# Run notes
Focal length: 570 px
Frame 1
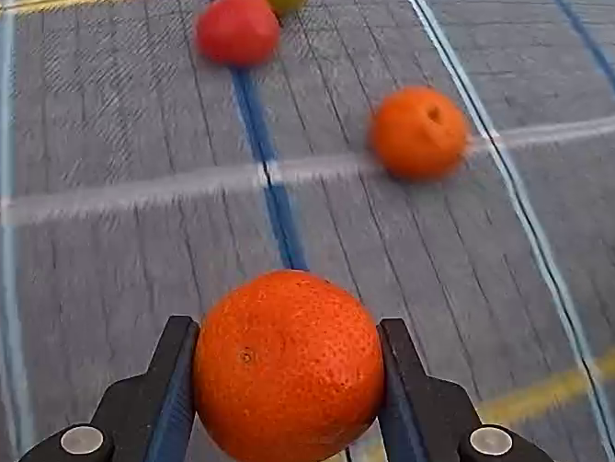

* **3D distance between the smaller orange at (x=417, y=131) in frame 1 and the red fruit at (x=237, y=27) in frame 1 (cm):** 8.2
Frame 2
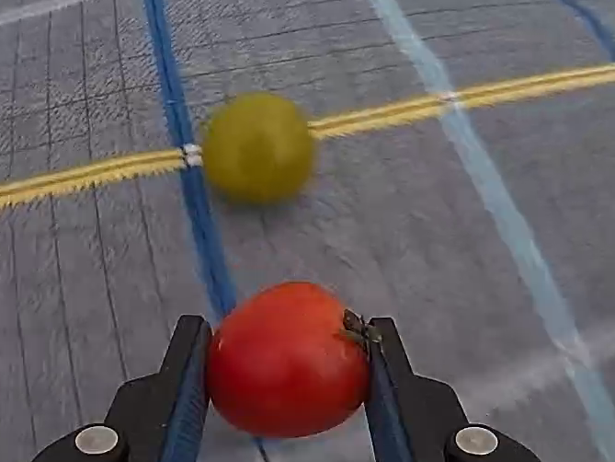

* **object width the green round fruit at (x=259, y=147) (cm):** 3.6
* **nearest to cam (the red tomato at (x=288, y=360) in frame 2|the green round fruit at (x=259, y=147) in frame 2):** red tomato
